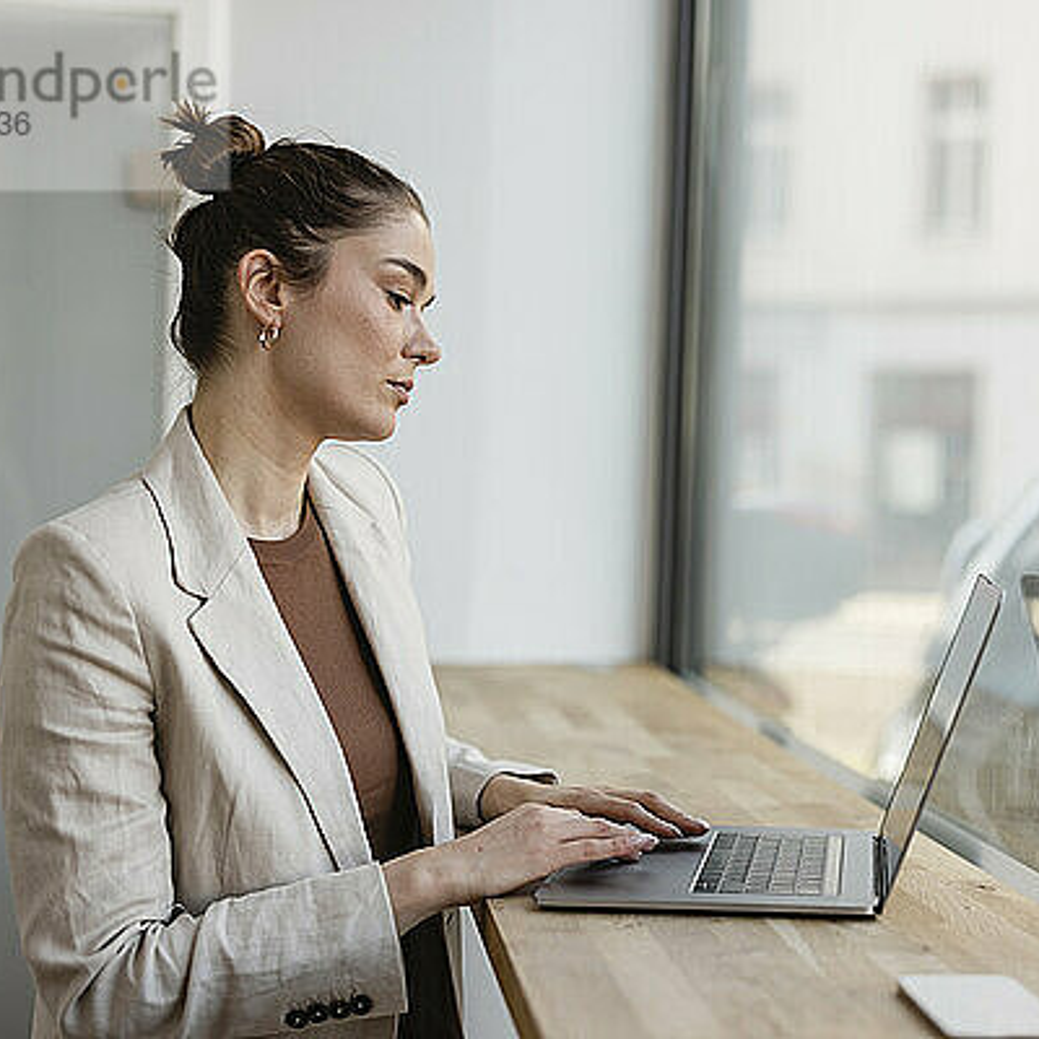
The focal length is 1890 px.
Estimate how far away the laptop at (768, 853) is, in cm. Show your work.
Opposite edges: (541, 910), (1001, 588)
Physical size ≈ 45.5 cm
Apparent size = sqrt((1001 - 541)^2 + (910 - 588)^2) = 562 px
Distance from the camera = focal length * physical size / apparent size = 1890 * 45.5 / 562 = 153.0 cm
